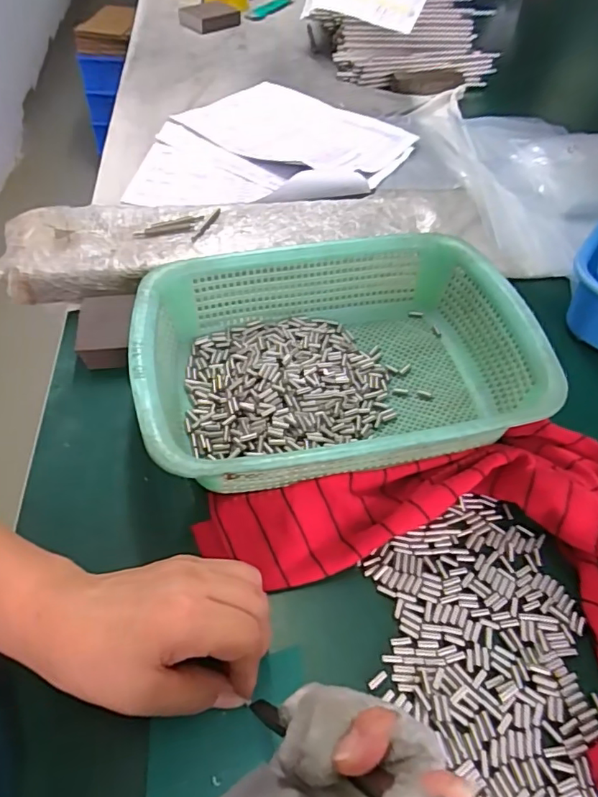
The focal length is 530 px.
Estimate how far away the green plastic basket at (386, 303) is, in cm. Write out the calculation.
Edges: (132, 399), (543, 330)
Physical size ≈ 33.6 cm
Apparent size = √((543 − 132)² + (399 − 330)²) = 417 px
Depth = focal length × physical size / apparent size = 530 × 33.6 / 417 = 42.7 cm
